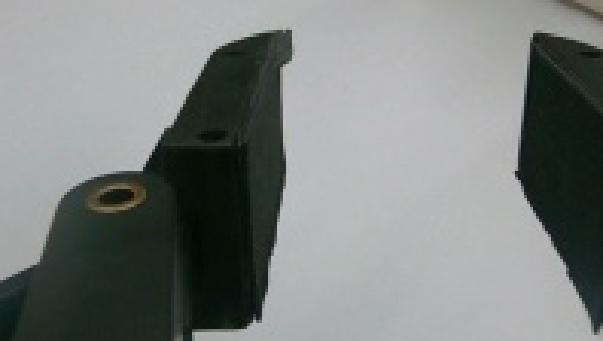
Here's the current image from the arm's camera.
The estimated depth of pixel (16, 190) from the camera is 32.0 centimeters.
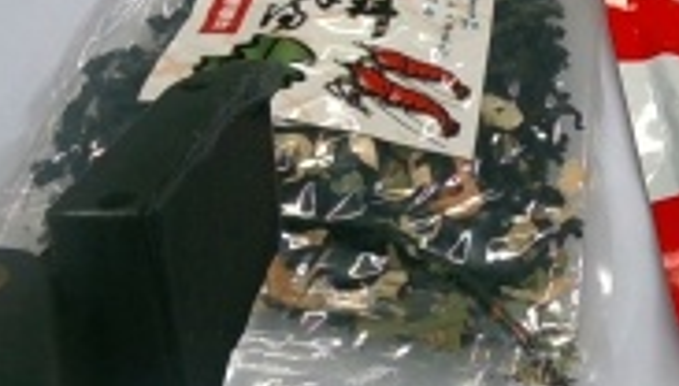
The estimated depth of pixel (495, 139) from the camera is 24.2 centimeters.
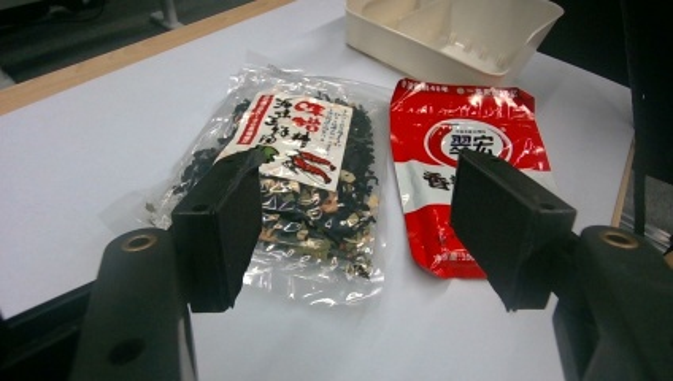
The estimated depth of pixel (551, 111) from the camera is 42.5 centimeters.
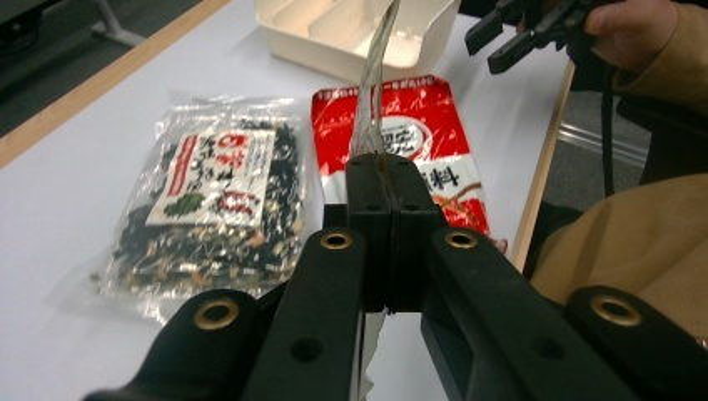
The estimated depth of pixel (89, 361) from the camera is 27.2 centimeters.
